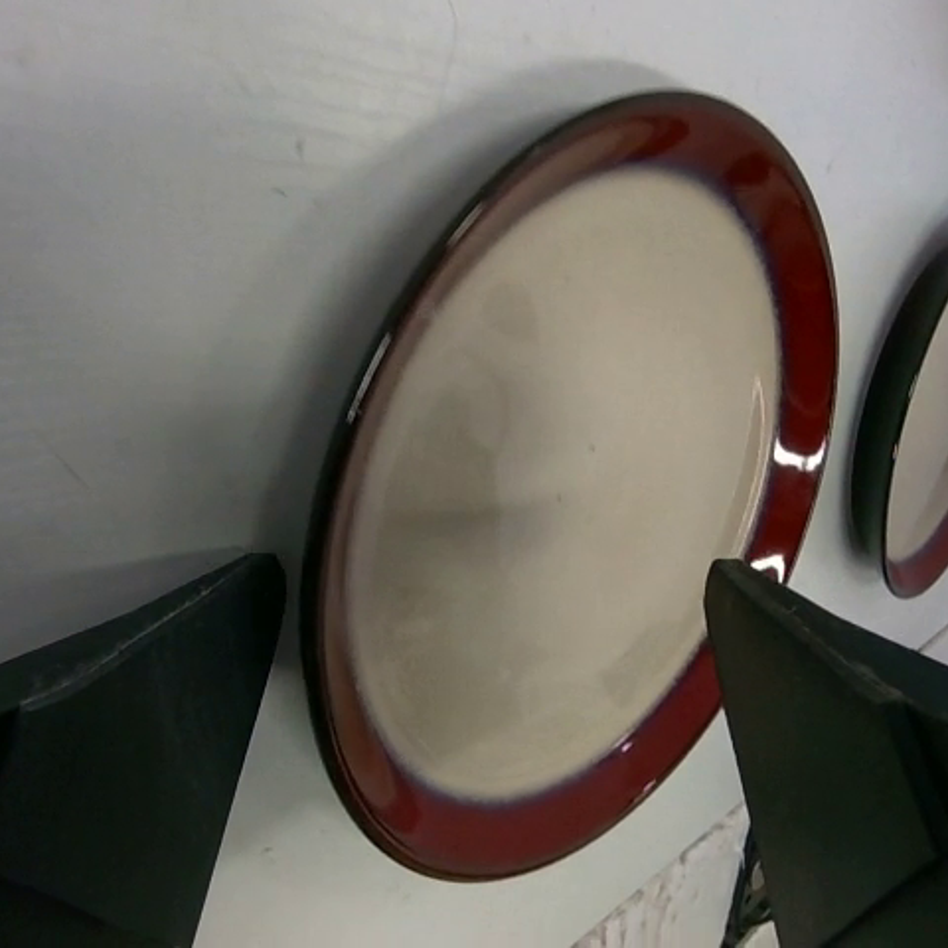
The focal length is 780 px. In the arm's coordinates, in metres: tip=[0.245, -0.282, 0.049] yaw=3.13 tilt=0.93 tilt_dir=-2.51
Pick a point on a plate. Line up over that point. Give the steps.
Plate: pixel (589, 415)
Spot straight below the gripper: (396, 529)
Error right in the picture ≈ 0.064 m
Error up in the picture ≈ 0.012 m
Picture right, in the arm's axes = (cos(yaw), sin(yaw)) = (cos(3.13), sin(3.13)) = (-1.000, 0.012)
Picture up, in the arm's axes = (-sin(yaw), cos(yaw)) = (-0.012, -1.000)
Move = error right × picture right + error up × picture up = 0.064 × (-1.000, 0.012) + 0.012 × (-0.012, -1.000) = (-0.064, -0.011) m
Goal = tip + move = (0.245, -0.282) + (-0.064, -0.011) = (0.181, -0.293) m
Distance to move = √((-0.064)² + (-0.011)²) = 0.065 m
Already lined up (within 0.02 m)? 0.065 ≥ 0.02, so no
